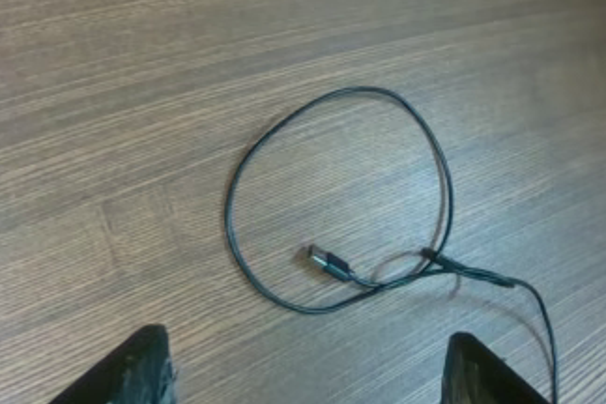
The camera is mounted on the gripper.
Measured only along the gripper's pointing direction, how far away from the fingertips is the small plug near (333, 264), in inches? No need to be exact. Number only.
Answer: 10
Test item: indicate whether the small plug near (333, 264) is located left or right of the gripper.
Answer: right
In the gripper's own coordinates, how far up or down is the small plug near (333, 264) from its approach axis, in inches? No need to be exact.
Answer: 7 down
